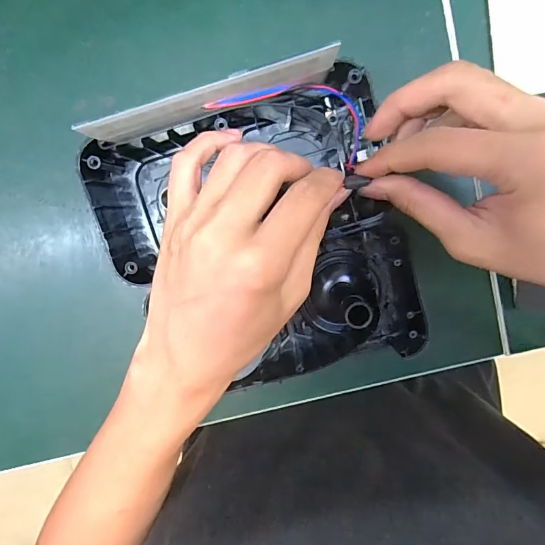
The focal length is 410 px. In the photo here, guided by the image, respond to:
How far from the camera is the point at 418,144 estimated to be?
0.192m

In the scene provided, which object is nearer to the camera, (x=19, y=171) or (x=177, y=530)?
(x=177, y=530)

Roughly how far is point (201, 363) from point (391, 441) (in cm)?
18.4

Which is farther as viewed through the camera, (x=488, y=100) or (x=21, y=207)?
(x=21, y=207)

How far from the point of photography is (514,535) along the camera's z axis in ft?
0.752

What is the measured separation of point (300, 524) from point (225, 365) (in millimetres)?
111

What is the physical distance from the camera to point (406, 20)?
28.2 cm

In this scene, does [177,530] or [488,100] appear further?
[177,530]

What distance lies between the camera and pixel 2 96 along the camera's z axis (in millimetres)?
293

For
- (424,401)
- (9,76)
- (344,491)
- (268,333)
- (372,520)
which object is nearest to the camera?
(268,333)

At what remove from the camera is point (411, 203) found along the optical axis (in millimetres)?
216

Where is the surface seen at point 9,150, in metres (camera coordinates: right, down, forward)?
(-0.189, -0.088, 0.298)

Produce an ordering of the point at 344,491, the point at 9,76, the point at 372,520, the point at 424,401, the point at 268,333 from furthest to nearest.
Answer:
1. the point at 424,401
2. the point at 9,76
3. the point at 344,491
4. the point at 372,520
5. the point at 268,333

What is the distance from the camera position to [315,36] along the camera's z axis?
288 mm

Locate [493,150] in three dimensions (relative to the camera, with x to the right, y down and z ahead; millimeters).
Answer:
(91, -50, 171)

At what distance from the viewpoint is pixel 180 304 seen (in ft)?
0.654

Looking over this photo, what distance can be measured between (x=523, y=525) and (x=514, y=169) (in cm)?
20.8

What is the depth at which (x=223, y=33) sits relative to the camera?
0.909ft

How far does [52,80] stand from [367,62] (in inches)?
8.71

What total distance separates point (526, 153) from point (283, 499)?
0.768ft

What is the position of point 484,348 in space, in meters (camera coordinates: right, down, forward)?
(0.162, 0.058, 0.316)

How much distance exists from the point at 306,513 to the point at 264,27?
0.315 meters

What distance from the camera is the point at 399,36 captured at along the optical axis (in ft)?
0.935
